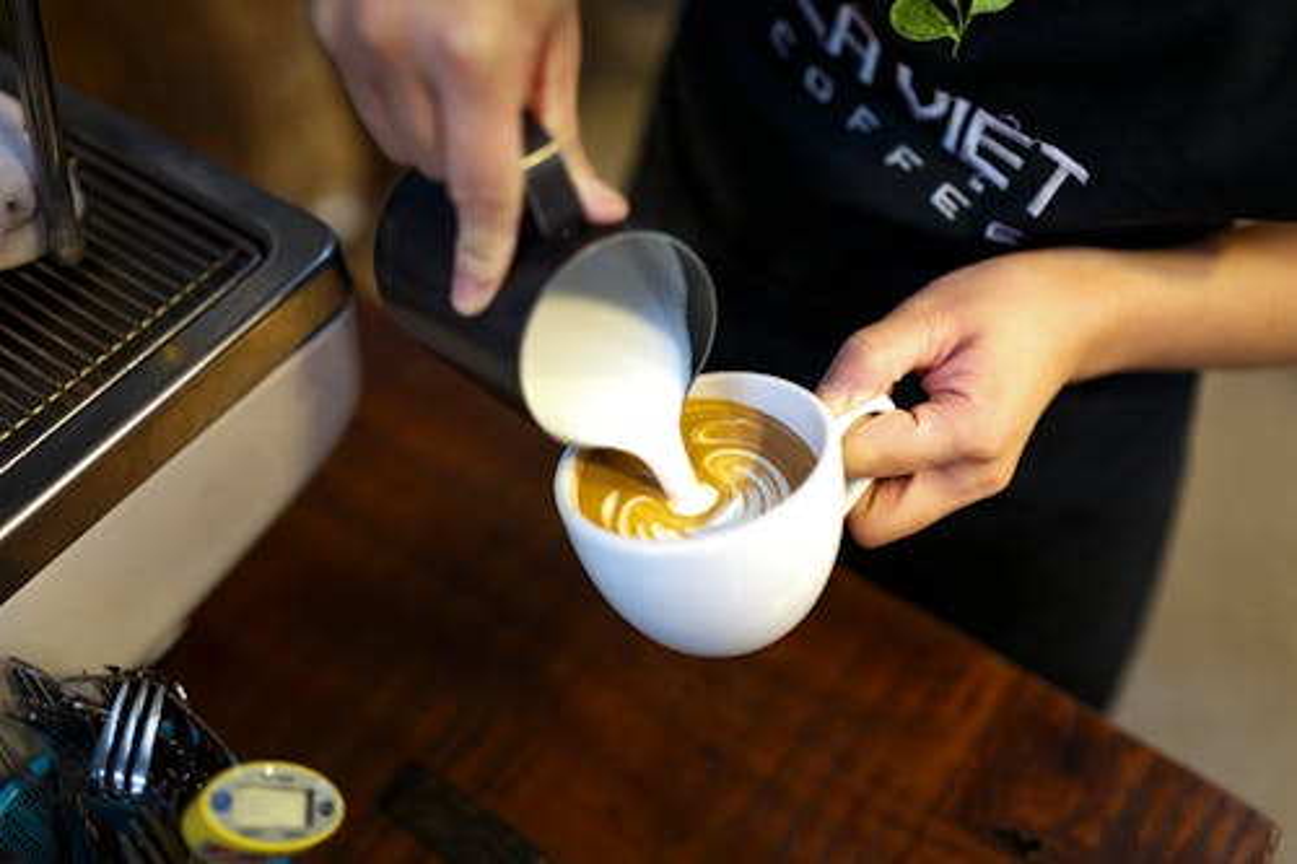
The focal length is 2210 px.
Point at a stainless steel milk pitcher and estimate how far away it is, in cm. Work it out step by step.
Position in the image: (530, 271)
Edges: (374, 265), (709, 276)
Apparent size = √((709 − 374)² + (276 − 265)²) = 335 px
Real size ≈ 11.1 cm
Depth = focal length × real size ÷ apparent size = 2210 × 11.1 ÷ 335 = 73.2 cm
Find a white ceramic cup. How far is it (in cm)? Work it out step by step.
Position in the image: (737, 556)
Edges: (629, 621), (893, 406)
Apparent size = √((893 − 629)² + (621 − 406)²) = 340 px
Real size ≈ 11.9 cm
Depth = focal length × real size ÷ apparent size = 2210 × 11.9 ÷ 340 = 77.3 cm
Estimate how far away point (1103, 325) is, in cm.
89.1
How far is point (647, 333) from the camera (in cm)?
81.8
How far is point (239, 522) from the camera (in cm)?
87.8
